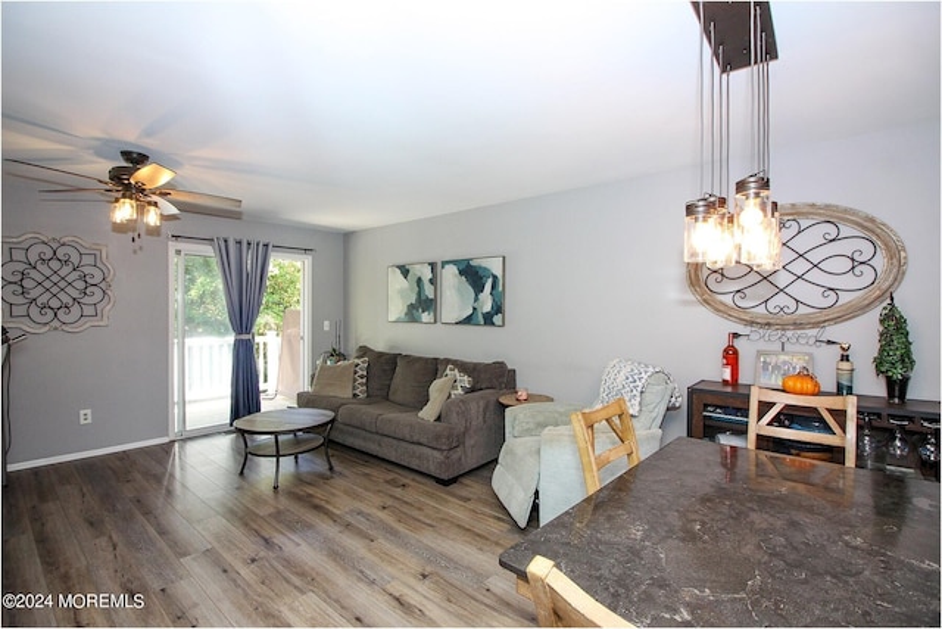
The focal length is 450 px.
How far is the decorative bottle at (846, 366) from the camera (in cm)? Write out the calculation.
Edges: (845, 343), (845, 395)
True size: about 30.5 cm
Size in the image = 395 - 343 = 52 px
Distance = focal length * true size / size in the image = 450 * 30.5 / 52 = 263.9 cm
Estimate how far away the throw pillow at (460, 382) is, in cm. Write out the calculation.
Edges: (451, 364), (451, 397)
True size: about 30.0 cm
Size in the image = 397 - 364 = 33 px
Distance = focal length * true size / size in the image = 450 * 30.0 / 33 = 409.1 cm
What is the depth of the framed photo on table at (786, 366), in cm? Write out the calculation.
Edges: (755, 368), (813, 371)
True size: about 37.4 cm
Size in the image = sqrt((813 - 755)^2 + (371 - 368)^2) = 58 px
Distance = focal length * true size / size in the image = 450 * 37.4 / 58 = 290.2 cm
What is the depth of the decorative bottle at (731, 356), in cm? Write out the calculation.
Edges: (730, 332), (730, 386)
True size: about 36.5 cm
Size in the image = 386 - 332 = 54 px
Distance = focal length * true size / size in the image = 450 * 36.5 / 54 = 304.2 cm
